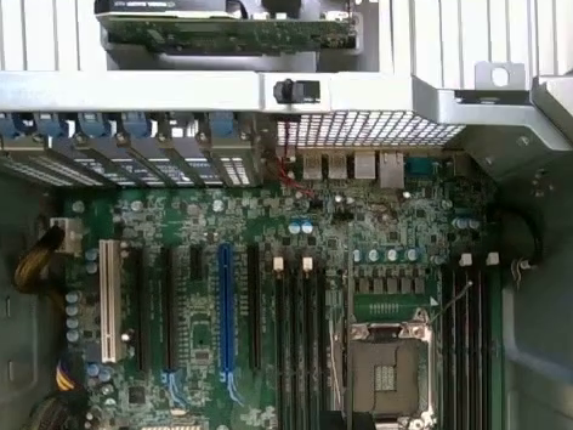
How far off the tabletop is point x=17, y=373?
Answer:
About 4.8 cm
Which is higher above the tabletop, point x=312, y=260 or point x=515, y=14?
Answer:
Point x=312, y=260
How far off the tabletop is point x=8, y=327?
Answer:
About 5.9 cm
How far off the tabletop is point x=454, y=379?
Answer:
About 0.0 cm
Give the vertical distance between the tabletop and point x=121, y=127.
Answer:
About 12.2 cm
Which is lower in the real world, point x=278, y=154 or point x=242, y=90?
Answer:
Point x=278, y=154
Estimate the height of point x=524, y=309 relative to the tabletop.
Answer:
About 3.1 cm
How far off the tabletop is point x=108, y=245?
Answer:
About 2.1 cm
